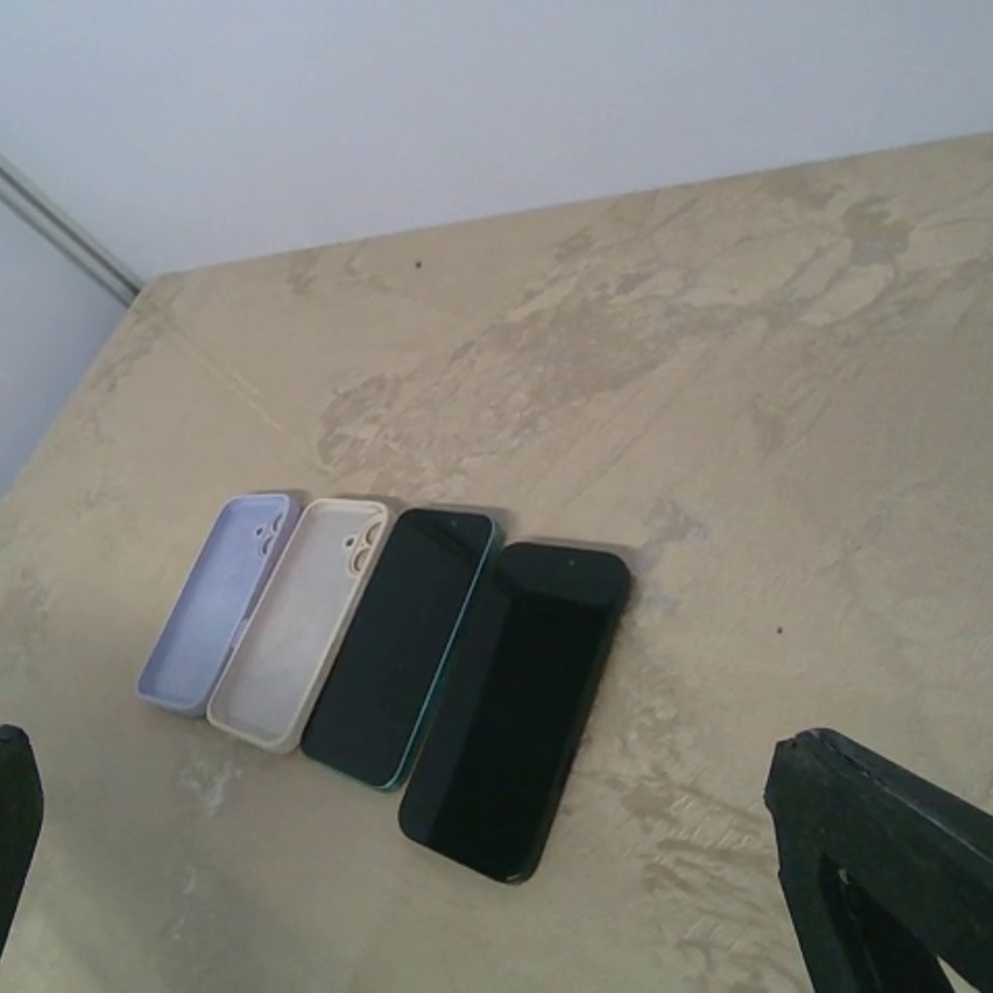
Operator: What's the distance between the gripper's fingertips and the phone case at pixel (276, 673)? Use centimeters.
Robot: The gap between the jaw tips and the phone case at pixel (276, 673) is about 37.7cm.
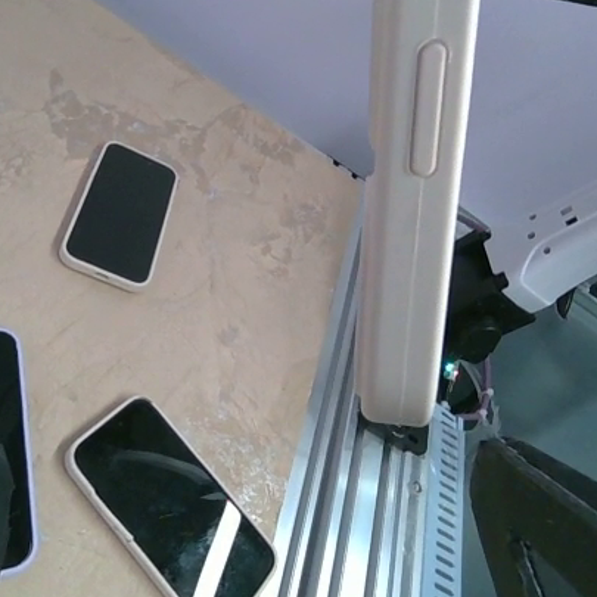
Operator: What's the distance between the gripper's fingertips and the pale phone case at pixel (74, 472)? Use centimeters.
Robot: The gap between the jaw tips and the pale phone case at pixel (74, 472) is about 29.5cm.
